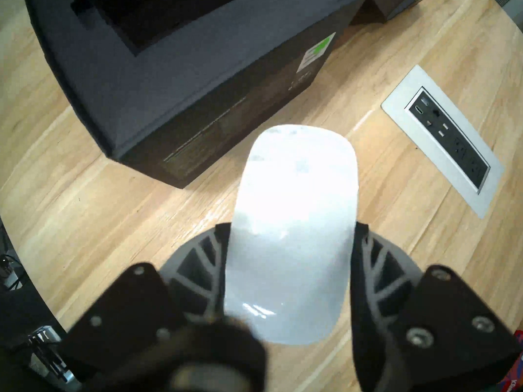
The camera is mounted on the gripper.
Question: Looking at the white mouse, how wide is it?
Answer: 5.6 centimeters

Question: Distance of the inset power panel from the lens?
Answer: 34.9 centimeters

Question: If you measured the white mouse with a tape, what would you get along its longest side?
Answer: 11.0 centimeters

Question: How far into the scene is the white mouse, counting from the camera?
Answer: 10.6 centimeters

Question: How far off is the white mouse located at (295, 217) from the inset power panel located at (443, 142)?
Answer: 34.4 centimeters

